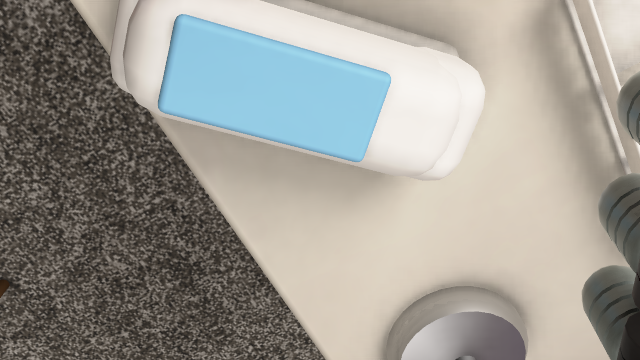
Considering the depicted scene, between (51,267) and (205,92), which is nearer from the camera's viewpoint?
(205,92)

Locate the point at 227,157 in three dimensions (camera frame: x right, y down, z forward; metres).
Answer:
(-0.069, -0.017, 0.457)

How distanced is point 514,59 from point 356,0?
0.123m

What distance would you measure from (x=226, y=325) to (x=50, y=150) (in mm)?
545

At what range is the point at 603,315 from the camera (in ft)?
0.676

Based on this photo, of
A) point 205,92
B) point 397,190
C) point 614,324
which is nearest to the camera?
point 614,324

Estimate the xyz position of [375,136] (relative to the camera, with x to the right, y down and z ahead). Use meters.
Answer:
(0.033, -0.026, 0.360)

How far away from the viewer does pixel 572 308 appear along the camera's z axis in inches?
21.32

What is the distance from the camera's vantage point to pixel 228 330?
1.414 m

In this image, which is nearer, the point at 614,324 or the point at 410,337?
the point at 614,324

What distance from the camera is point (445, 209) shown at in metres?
0.489

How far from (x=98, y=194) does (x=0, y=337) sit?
0.442 metres

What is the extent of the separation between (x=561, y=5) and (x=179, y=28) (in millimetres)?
268

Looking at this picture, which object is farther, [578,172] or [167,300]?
[167,300]

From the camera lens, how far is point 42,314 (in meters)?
1.358

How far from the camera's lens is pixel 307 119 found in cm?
34.8

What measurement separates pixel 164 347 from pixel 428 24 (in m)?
1.196

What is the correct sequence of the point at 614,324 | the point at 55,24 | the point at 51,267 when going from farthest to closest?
the point at 51,267 > the point at 55,24 > the point at 614,324

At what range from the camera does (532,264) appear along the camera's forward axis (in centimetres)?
51.8

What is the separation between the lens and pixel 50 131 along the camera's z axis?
1.182 m

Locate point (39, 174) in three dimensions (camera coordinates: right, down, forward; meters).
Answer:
(-0.559, -0.011, 1.217)

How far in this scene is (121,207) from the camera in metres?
1.261

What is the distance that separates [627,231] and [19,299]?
1397 millimetres
